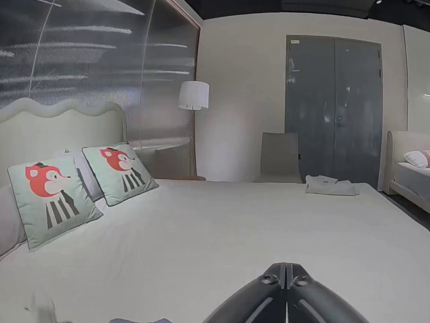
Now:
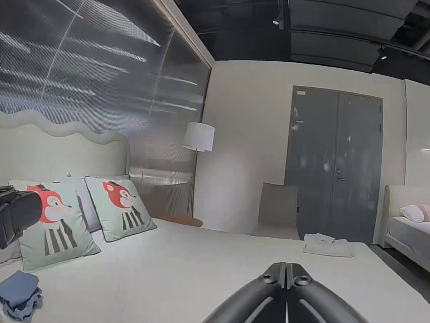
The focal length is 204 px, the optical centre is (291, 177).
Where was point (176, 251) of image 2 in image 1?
[178, 203]
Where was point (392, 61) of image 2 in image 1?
[389, 6]
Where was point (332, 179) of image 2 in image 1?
[333, 130]
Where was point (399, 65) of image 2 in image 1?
[396, 10]
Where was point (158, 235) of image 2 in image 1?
[160, 195]
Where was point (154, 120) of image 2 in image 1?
[147, 86]
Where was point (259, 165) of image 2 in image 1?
[258, 118]
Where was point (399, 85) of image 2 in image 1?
[398, 30]
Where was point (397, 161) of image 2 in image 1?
[398, 107]
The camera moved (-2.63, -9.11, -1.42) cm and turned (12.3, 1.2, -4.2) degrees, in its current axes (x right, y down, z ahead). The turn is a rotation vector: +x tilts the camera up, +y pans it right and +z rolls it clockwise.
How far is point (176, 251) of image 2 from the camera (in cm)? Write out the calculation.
Same point in image 1: (178, 203)
Lens distortion: too large to triangulate
Depth ≈ 88.3 cm
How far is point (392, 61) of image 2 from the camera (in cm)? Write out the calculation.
Same point in image 1: (389, 6)
Lens distortion: too large to triangulate
Depth ≈ 295.5 cm
